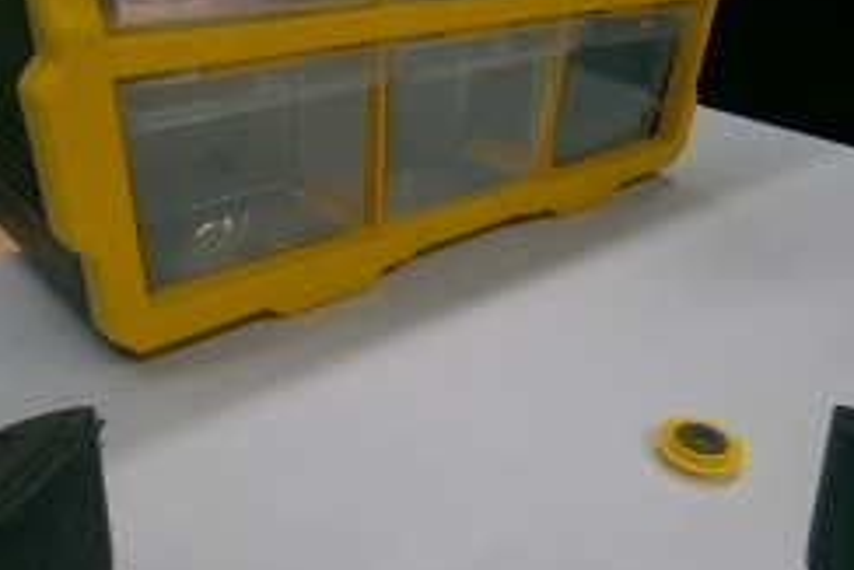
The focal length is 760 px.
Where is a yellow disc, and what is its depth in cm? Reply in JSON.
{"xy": [701, 449], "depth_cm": 26.3}
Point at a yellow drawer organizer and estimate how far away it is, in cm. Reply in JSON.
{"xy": [246, 131], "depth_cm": 29.5}
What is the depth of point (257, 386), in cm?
29.6
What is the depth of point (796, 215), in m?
0.450
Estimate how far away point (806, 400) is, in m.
0.298
